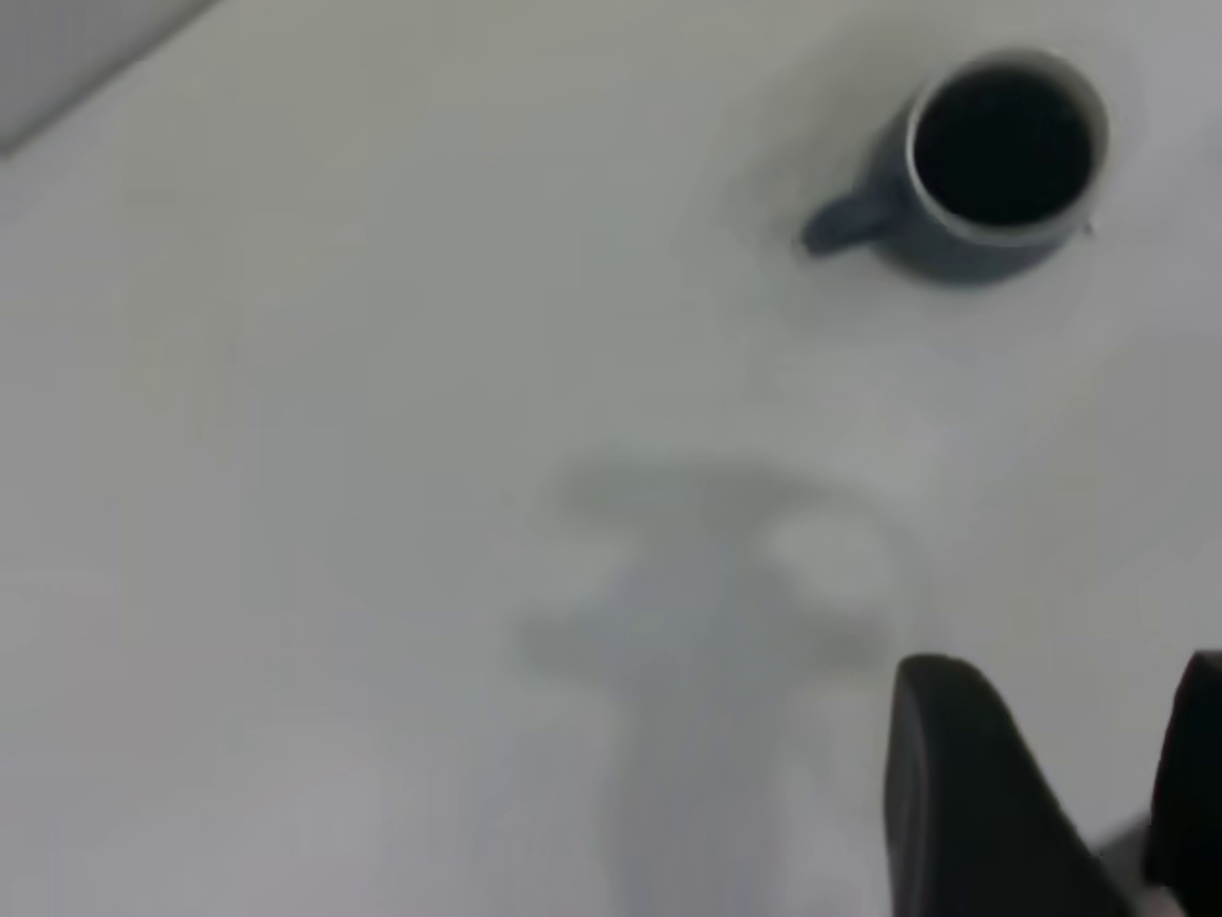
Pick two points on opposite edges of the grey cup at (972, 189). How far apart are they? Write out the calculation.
Real size ≈ 11.3 cm
Opposite edges: (906, 266), (1077, 70)
Size in the image = √((1077 - 906)² + (266 - 70)²) = 260 px
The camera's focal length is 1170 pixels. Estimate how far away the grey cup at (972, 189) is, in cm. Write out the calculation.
Depth = focal length × real size / size in the image = 1170 × 11.3 / 260 = 50.9 cm
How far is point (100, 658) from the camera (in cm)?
59.6
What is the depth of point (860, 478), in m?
0.560
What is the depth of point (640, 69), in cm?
57.7
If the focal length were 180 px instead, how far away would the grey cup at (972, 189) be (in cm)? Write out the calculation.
Depth = focal length × real size / size in the image = 180 × 11.3 / 260 = 7.8 cm
